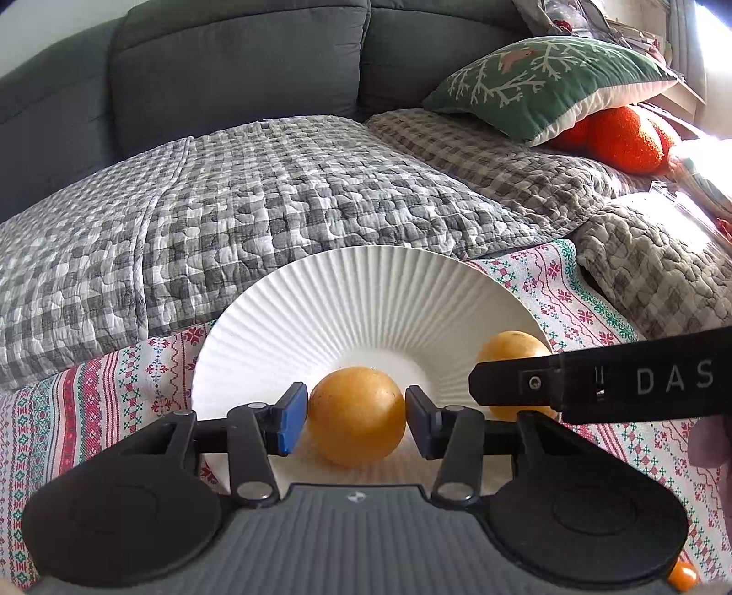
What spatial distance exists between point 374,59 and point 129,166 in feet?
1.794

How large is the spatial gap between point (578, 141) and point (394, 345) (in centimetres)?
44.2

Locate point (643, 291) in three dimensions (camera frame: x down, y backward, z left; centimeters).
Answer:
(-2.0, -23.6, -27.0)

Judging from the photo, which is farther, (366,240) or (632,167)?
(632,167)

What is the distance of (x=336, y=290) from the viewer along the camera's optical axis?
0.244 metres

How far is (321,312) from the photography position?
0.773 ft

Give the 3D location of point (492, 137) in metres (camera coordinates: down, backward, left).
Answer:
(-0.272, -0.447, -0.211)

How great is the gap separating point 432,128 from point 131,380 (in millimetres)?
574

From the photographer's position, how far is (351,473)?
0.157 meters

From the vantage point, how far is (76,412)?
7.42 inches

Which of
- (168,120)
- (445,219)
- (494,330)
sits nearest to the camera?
(494,330)

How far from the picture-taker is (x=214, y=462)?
137mm

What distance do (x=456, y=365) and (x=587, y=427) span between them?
0.324ft

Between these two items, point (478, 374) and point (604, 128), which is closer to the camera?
point (478, 374)

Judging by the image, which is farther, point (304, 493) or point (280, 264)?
point (280, 264)

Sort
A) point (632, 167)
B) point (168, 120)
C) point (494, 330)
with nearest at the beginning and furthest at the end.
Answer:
point (494, 330) < point (632, 167) < point (168, 120)

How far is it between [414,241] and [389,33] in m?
0.630

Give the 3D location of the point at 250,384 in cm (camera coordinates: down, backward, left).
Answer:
(4.2, -19.1, 6.2)

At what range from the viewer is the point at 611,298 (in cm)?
25.8

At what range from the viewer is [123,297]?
0.748 ft

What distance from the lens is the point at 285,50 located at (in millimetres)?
521

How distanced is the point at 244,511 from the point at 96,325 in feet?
0.836

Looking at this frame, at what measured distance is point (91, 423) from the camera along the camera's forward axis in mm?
185
